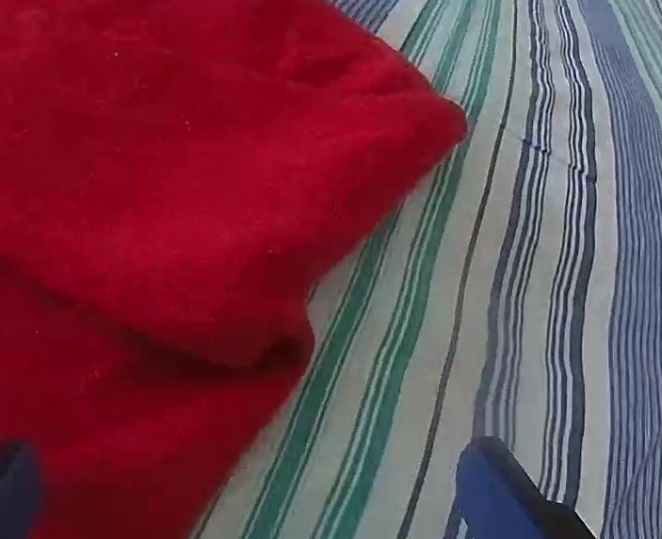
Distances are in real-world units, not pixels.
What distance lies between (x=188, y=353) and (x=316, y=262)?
1.92 inches

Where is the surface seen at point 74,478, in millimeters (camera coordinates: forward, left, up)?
(111, 54, -45)

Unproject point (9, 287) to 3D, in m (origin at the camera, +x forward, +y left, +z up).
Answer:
(0.128, 0.079, -0.004)

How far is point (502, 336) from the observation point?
189 mm

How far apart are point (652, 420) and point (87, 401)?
0.641ft

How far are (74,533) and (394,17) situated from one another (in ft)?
0.933

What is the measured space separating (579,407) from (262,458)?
11.4 centimetres

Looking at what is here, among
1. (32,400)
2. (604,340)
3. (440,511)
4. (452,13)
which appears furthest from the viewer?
(452,13)

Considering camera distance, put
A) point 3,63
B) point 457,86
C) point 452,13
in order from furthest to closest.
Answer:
1. point 452,13
2. point 457,86
3. point 3,63

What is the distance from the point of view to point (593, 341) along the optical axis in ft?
0.674

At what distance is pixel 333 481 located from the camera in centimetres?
13.9

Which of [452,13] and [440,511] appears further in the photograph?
[452,13]

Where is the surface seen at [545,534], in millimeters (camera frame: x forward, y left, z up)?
(80, -35, -40)

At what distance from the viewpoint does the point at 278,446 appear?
0.457ft

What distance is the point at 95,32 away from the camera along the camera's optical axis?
20.1 centimetres

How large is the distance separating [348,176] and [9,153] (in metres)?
0.108

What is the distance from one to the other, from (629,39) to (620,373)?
456mm

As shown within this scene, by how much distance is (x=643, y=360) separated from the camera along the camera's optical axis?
212mm

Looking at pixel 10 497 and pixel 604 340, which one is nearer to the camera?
pixel 10 497

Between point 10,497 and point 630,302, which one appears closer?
point 10,497

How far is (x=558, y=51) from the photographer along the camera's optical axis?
1.221 ft

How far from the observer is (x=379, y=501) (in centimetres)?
14.0

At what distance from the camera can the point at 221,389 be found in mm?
137
